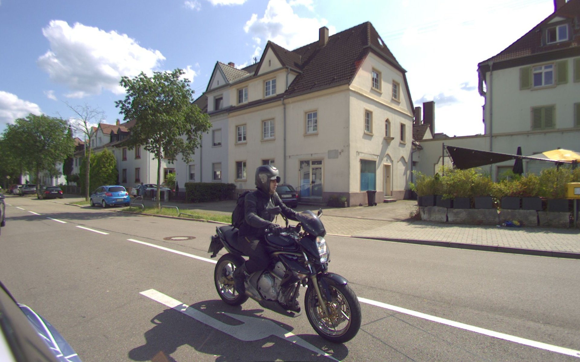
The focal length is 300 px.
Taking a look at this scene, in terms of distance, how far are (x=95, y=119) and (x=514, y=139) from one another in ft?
106

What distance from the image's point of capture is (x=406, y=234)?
359 inches

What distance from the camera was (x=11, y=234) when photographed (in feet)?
30.5

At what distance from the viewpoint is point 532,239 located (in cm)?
777

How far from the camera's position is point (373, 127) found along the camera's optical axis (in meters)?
20.3

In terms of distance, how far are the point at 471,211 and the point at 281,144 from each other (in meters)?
13.5

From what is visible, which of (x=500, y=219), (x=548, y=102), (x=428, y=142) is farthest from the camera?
(x=428, y=142)

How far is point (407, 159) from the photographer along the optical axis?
24.8 meters

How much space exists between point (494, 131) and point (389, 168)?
352 inches

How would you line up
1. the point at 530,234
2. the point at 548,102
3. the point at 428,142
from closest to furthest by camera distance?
the point at 530,234 → the point at 548,102 → the point at 428,142

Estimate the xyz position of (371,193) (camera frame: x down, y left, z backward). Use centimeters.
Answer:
(81, -536, -1886)

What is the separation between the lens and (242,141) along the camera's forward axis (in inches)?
986

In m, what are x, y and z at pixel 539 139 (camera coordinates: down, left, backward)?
(-2.81, -18.29, -21.71)

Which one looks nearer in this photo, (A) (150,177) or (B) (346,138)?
(B) (346,138)

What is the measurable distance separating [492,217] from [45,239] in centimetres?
1396

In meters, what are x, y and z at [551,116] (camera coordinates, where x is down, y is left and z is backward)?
(-4.38, -18.82, -21.30)

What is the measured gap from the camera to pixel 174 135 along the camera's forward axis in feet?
59.0

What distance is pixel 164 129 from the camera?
1516 cm

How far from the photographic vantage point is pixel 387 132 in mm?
22455

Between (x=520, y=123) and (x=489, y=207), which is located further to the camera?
(x=520, y=123)

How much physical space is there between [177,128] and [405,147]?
1764 centimetres

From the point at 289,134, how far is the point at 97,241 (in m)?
15.1

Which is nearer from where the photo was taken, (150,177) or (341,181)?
(341,181)
